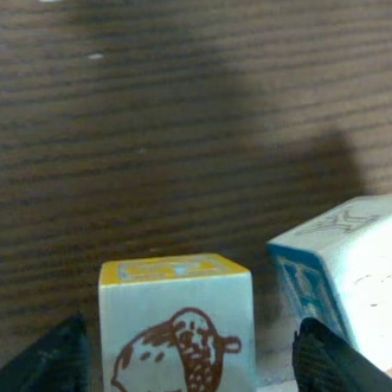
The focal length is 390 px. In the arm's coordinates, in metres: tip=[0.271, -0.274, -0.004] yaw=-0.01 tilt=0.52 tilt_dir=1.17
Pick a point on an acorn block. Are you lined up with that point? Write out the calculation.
Acorn block: at (178, 336)
Where the gripper would land: (187, 337)
Error right in the image ≈ -0.007 m
Error up in the image ≈ 0.008 m
Image right, in the arm's axes = (cos(yaw), sin(yaw)) = (cos(-0.01), sin(-0.01)) = (1.000, -0.010)
Image up, in the arm's axes = (-sin(yaw), cos(yaw)) = (0.010, 1.000)
Move = error right × image right + error up × image up = -0.007 × (1.000, -0.010) + 0.008 × (0.010, 1.000) = (-0.007, 0.008) m
New position = tip + move = (0.271, -0.274) + (-0.007, 0.008) = (0.264, -0.266) m
Distance to move = √((-0.007)² + 0.008²) = 0.011 m
Lined up (within 0.02 m)? 0.011 < 0.02, so yes
